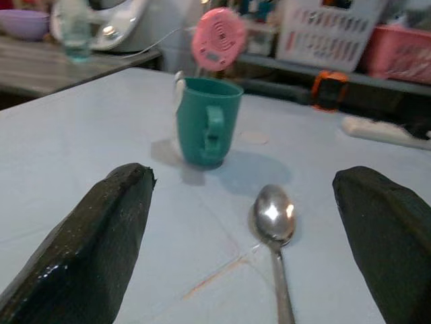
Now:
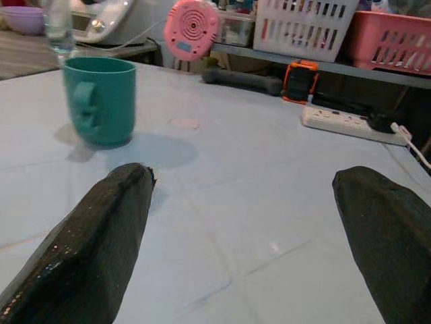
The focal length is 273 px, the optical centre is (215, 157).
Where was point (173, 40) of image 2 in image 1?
[202, 50]
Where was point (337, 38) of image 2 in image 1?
[357, 50]
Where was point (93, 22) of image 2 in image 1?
[106, 29]
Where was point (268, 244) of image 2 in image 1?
hidden
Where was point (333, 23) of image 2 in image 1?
[354, 37]
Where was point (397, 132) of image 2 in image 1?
out of view
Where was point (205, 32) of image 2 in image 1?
[232, 43]
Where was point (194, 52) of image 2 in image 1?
[222, 63]
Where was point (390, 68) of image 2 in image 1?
[402, 78]
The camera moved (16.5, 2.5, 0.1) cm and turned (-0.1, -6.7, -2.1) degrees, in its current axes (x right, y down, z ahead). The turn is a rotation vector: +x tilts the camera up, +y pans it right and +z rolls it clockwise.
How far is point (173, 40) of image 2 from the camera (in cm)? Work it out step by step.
In image 1: (202, 50)
Lens distortion: small
Without the rotation = (202, 50) rotated by (0.1, 6.7, 2.1) degrees = (238, 49)
Parallax in x = 238 - 173 = 65 px
Pixels from centre = 238 - 215 = 23 px
Depth = (focal length · move right - pixels from centre · move ahead) / parallax = (273 · 16.5 - 23 · 0.1) / 65 = (4504.5 - 2.3) / 65 = 4502.2 / 65 = 69.3 cm
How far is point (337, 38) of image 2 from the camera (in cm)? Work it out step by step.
In image 1: (357, 50)
Lens distortion: small
Without the rotation = (357, 50) rotated by (0.1, 6.7, 2.1) degrees = (405, 48)
Parallax in x = 405 - 337 = 68 px
Pixels from centre = 405 - 215 = 190 px
Depth = (focal length · move right - pixels from centre · move ahead) / parallax = (273 · 16.5 - 190 · 0.1) / 68 = (4504.5 - 19) / 68 = 4485.5 / 68 = 66.0 cm
